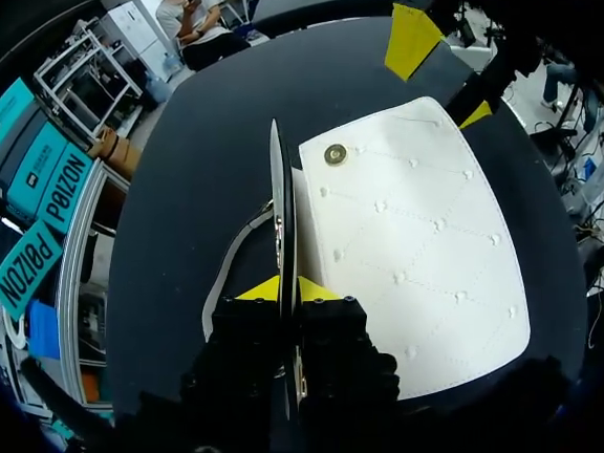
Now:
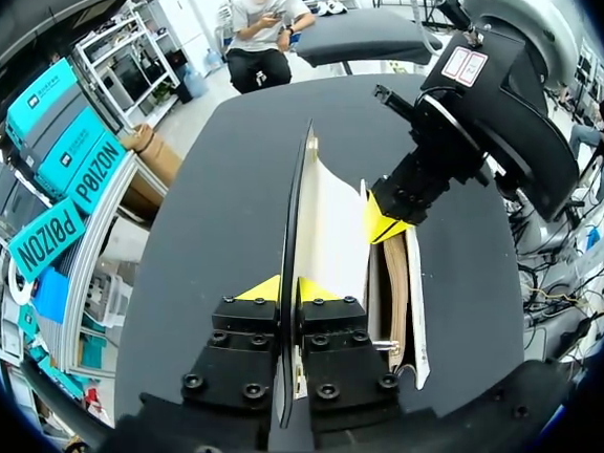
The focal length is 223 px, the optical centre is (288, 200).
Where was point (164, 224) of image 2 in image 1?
[129, 217]
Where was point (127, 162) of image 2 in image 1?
[95, 171]
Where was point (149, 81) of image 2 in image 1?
[111, 96]
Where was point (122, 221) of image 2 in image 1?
[103, 238]
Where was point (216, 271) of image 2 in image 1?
[190, 253]
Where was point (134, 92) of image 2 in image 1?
[99, 110]
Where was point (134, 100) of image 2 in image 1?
[100, 117]
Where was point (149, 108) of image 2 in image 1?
[116, 123]
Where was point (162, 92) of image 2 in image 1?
[126, 106]
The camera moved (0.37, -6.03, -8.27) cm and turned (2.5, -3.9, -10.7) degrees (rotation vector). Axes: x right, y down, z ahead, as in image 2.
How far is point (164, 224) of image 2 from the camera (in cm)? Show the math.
Match in image 1: (129, 217)
Lens distortion: too large to triangulate
Estimated depth ≈ 42.7 cm
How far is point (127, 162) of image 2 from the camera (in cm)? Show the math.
Match in image 1: (95, 171)
Lens distortion: too large to triangulate
Estimated depth ≈ 76.7 cm
